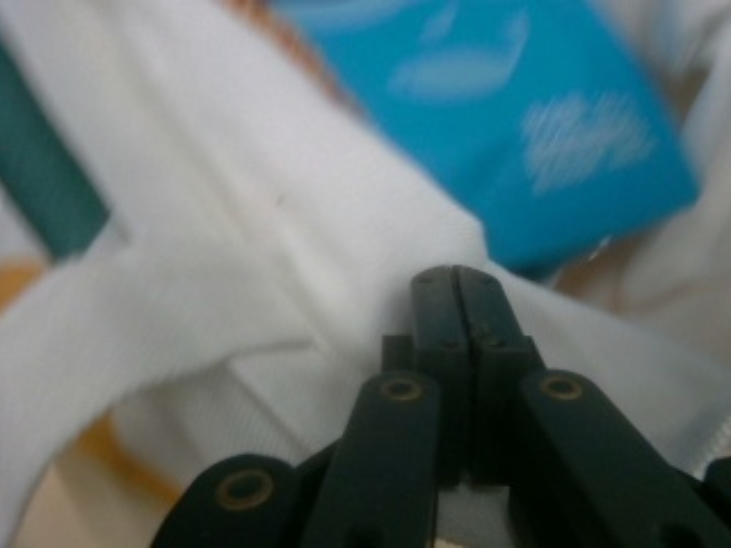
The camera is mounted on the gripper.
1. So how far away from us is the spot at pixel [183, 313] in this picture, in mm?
116 millimeters
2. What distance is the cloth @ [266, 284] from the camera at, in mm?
125 millimeters
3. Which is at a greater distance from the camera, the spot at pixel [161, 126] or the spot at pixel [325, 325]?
the spot at pixel [161, 126]
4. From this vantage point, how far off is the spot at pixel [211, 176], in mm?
137 millimeters
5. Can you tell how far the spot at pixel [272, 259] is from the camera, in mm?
128 millimeters
